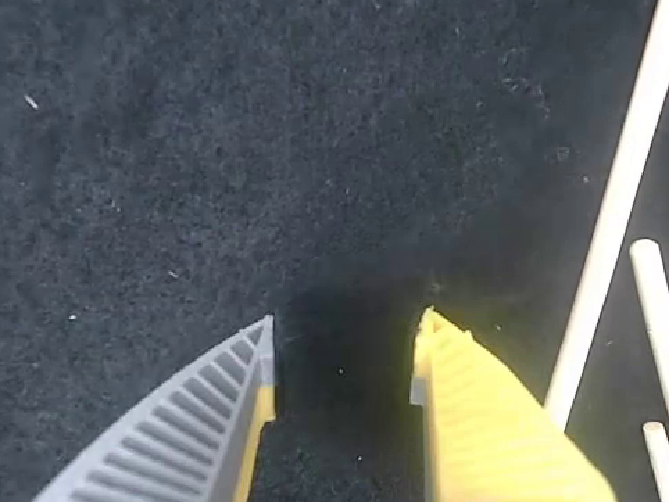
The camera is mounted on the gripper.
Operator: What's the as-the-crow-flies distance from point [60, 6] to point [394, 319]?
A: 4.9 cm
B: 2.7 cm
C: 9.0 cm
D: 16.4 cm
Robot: C
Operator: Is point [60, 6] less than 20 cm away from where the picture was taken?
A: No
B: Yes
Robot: B
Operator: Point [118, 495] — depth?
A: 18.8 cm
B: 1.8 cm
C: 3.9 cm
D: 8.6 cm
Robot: D
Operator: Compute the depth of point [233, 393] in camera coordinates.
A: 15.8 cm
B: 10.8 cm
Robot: B
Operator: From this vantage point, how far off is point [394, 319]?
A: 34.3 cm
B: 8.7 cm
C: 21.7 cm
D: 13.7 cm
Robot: D
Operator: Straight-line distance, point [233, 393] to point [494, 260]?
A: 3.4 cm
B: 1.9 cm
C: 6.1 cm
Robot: C
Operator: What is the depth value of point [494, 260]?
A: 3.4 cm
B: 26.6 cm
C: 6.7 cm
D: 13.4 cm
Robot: D
